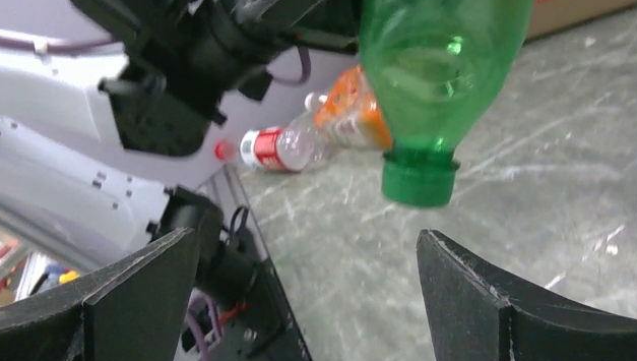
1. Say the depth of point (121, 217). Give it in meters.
0.420 m
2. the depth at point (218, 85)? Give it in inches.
11.5 in
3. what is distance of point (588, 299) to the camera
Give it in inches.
12.3 in
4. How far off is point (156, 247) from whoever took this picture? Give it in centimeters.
12.2 cm
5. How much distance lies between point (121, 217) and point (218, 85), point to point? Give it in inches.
7.9 in
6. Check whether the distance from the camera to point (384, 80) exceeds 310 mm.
No
